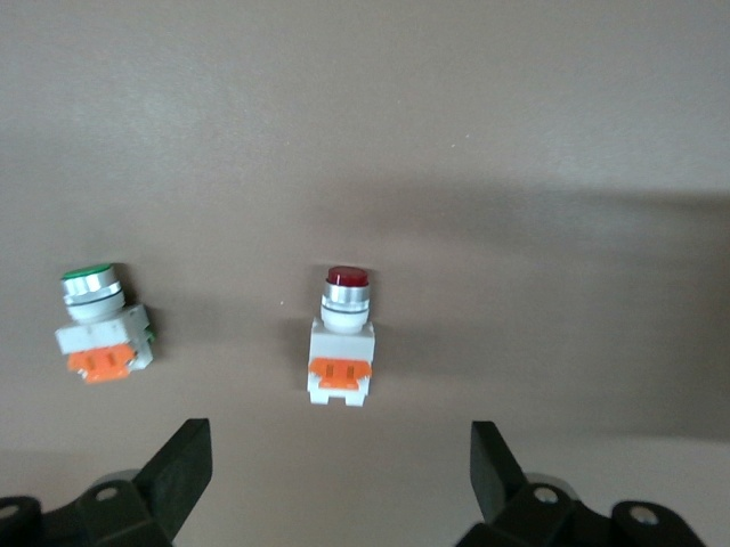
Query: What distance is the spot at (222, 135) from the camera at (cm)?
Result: ~24.6 centimeters.
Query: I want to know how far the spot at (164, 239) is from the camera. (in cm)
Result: ~25.9 centimeters.
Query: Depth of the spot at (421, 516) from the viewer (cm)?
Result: ~32.2 centimeters.
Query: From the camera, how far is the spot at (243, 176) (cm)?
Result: ~25.3 centimeters.
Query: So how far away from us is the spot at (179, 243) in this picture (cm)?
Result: ~26.0 centimeters.
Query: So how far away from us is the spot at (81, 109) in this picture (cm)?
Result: ~23.8 centimeters.
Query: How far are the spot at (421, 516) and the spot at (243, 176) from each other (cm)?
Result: ~26.7 centimeters.
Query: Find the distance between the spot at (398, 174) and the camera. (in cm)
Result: ~25.8 centimeters.
